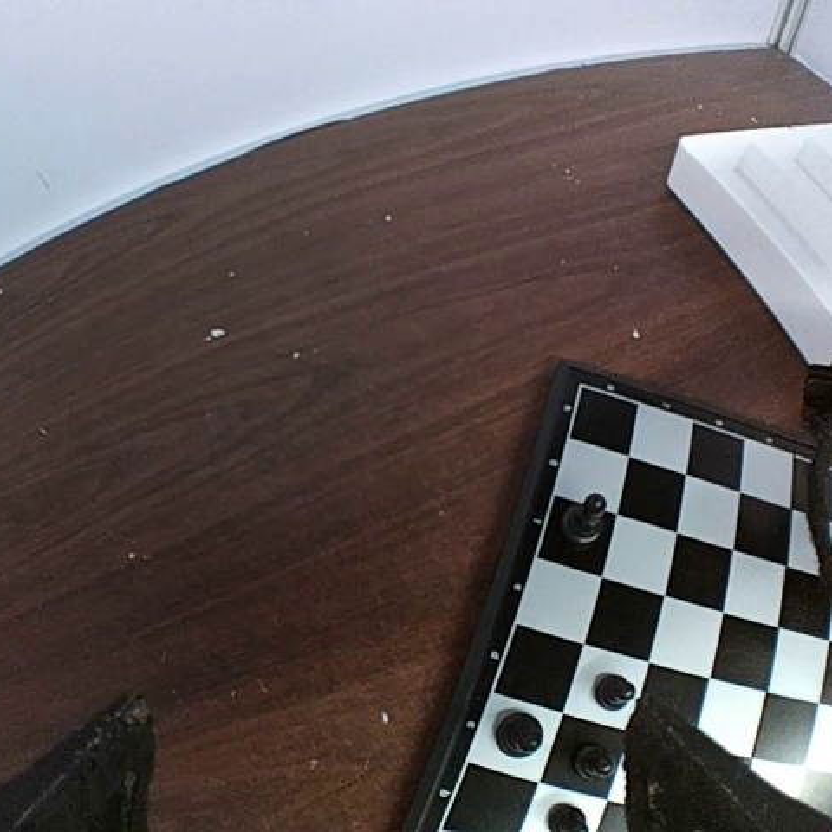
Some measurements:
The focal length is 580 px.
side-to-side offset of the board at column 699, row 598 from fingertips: Around 0.142 m to the right.
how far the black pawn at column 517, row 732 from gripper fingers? Something like 0.151 m.
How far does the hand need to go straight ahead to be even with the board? It's 0.121 m.
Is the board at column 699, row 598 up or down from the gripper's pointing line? In gripper coordinates, pointing straight at the board at column 699, row 598 requires the gripper to move down.
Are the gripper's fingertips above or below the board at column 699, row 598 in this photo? The gripper's fingertips appear below the board at column 699, row 598 in the photo.
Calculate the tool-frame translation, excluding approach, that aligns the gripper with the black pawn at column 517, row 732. The gripper should go 0.053 m to the right and 0.115 m down.
